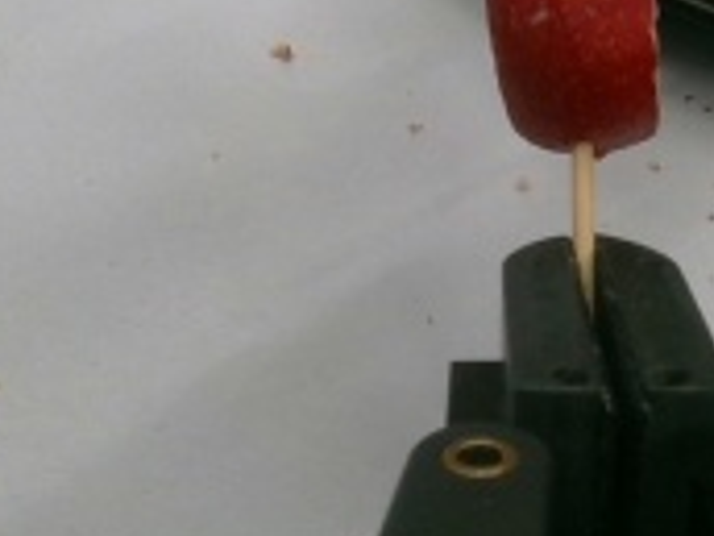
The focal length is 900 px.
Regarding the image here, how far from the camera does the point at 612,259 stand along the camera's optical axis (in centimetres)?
9.3

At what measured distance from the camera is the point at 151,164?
0.551ft

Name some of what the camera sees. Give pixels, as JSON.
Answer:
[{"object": "wooden skewer", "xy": [579, 205]}]

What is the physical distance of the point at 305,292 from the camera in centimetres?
15.3

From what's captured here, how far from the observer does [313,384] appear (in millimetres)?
143

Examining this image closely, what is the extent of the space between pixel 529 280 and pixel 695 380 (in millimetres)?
25

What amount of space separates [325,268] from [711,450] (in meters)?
0.09

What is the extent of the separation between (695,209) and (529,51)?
9.2 cm

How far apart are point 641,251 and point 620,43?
0.080 feet

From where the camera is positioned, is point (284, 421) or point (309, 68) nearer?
point (284, 421)

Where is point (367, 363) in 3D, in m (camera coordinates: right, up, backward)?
(0.002, -0.015, -0.145)

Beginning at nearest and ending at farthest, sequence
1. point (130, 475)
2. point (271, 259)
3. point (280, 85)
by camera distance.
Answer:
point (130, 475)
point (271, 259)
point (280, 85)

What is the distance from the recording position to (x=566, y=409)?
0.07 meters

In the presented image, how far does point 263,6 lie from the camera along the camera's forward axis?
0.19 metres

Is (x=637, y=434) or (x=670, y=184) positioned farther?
(x=670, y=184)

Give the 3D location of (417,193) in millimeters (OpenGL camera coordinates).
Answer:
(11, 14, -164)

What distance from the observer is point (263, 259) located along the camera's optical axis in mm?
156

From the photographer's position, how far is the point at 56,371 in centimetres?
14.5
